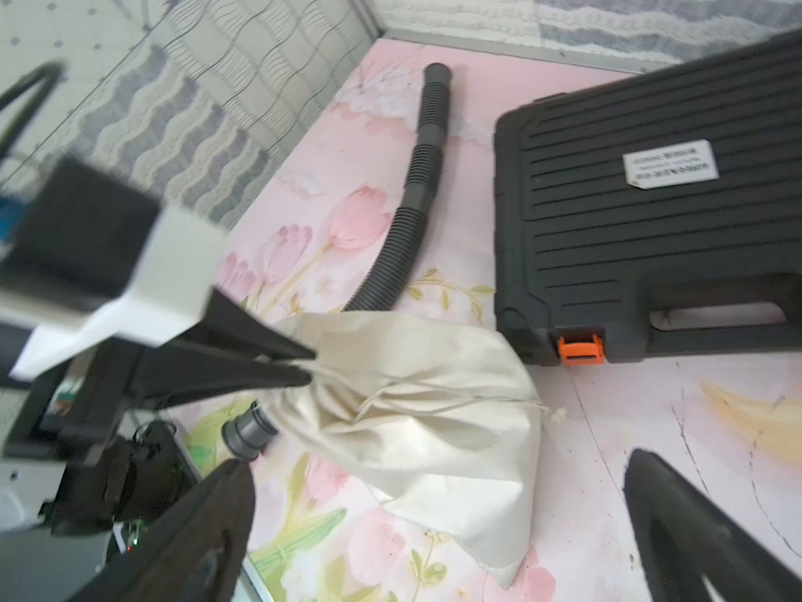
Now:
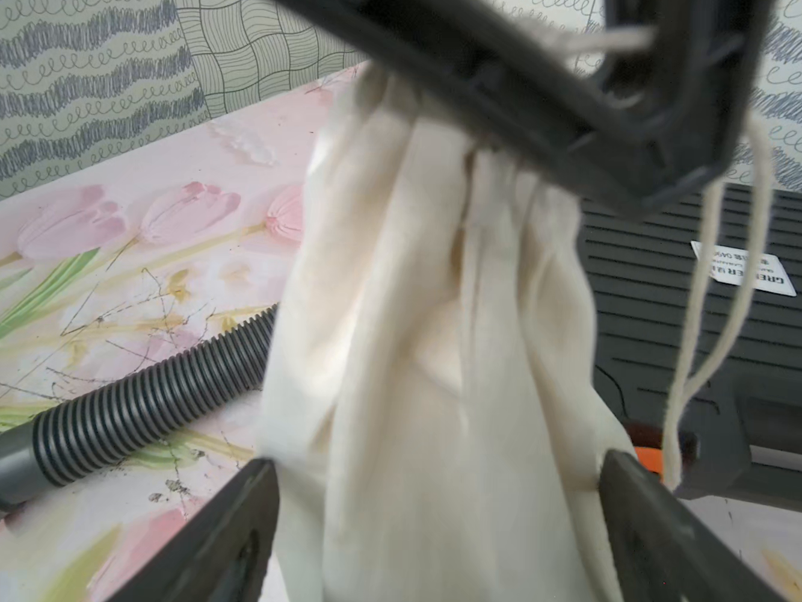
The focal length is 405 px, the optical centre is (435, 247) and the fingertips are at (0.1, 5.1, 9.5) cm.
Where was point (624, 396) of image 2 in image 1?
[551, 313]
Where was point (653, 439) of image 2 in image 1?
[583, 335]
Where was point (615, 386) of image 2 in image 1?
[545, 307]
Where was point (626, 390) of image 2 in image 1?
[552, 308]
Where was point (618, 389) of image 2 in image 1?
[546, 309]
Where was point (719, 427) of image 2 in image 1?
[622, 318]
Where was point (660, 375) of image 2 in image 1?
[581, 289]
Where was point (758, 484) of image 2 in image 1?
[667, 346]
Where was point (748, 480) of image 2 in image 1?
[659, 345]
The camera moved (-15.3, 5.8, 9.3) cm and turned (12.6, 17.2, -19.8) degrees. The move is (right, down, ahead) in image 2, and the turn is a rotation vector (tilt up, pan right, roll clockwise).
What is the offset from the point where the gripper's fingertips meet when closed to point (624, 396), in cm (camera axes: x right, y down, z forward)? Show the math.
Match in image 1: (551, 313)
Lens distortion: small
Corrected for the turn = (551, 313) rotated by (-12.6, -17.2, 19.8) degrees = (386, 421)
Parallax in x = 386 - 624 = -238 px
Pixels from centre = 386 - 435 = -49 px
Depth = (focal length * move right - pixels from centre * move ahead) / parallax = (405 * (-15.3) - (-49) * 9.3) / (-238) = (-6196.5 - (-455.7)) / (-238) = -5740.8 / (-238) = 24.1 cm
Right of the camera ≈ 11.3 cm
Down from the camera ≈ 8.3 cm
Offset = (right, down, depth) - fingertips = (11.3, 8.3, 24.1) - (0.1, 5.1, 9.5) = (11.2, 3.2, 14.6) cm
Between the fingers? no
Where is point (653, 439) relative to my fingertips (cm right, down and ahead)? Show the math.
Match in image 1: (583, 335)
Lens distortion: small
Corrected for the turn = (583, 335) rotated by (-12.6, -17.2, 19.8) degrees = (409, 453)
Parallax in x = 409 - 653 = -244 px
Pixels from centre = 409 - 435 = -26 px
Depth = (focal length * move right - pixels from centre * move ahead) / parallax = (405 * (-15.3) - (-26) * 9.3) / (-244) = (-6196.5 - (-241.8)) / (-244) = -5954.7 / (-244) = 24.4 cm
Right of the camera ≈ 13.2 cm
Down from the camera ≈ 10.8 cm
Offset = (right, down, depth) - fingertips = (13.2, 10.8, 24.4) - (0.1, 5.1, 9.5) = (13.1, 5.7, 14.9) cm
Between the fingers? no
